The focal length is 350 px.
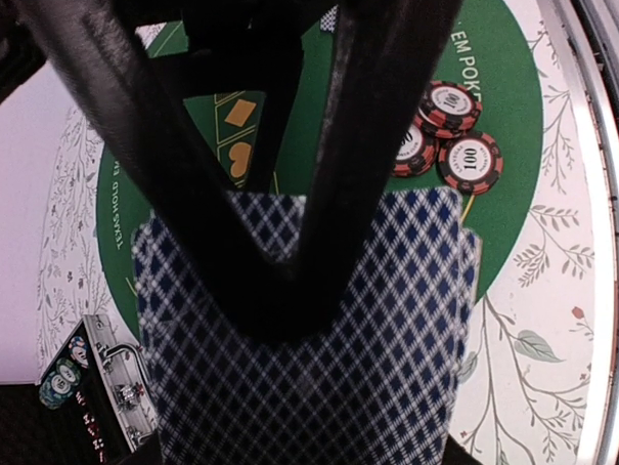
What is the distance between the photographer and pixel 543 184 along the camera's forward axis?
17.6 centimetres

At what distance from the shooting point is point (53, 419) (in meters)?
0.343

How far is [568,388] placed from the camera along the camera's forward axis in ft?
0.494

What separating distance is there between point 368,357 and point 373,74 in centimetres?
4.3

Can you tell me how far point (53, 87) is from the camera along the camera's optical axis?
1.589 ft

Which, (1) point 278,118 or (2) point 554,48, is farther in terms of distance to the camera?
(2) point 554,48

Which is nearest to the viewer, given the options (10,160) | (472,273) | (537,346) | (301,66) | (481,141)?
(472,273)

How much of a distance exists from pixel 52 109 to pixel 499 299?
705 mm

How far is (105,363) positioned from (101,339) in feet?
0.109

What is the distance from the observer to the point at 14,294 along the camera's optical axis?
16.82 inches

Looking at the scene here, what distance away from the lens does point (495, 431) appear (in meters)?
0.166

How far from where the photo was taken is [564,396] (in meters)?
0.151

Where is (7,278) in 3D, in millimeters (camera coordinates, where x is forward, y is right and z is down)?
(417, -490, 78)

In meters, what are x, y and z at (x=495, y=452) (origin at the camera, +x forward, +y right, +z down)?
(0.162, 0.113, 0.133)

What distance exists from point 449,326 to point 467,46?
0.760 feet

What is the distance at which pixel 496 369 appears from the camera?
17.4 centimetres

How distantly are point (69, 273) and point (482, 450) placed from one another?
20.09 inches

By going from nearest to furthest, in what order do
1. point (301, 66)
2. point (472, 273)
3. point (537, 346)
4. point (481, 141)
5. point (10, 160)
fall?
point (472, 273), point (301, 66), point (537, 346), point (481, 141), point (10, 160)

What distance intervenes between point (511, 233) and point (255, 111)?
220 millimetres

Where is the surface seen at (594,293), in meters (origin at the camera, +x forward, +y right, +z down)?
(0.153, 0.164, 0.036)

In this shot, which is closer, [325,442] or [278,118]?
[325,442]

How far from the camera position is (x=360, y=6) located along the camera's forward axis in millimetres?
43

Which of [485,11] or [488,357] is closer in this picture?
[488,357]
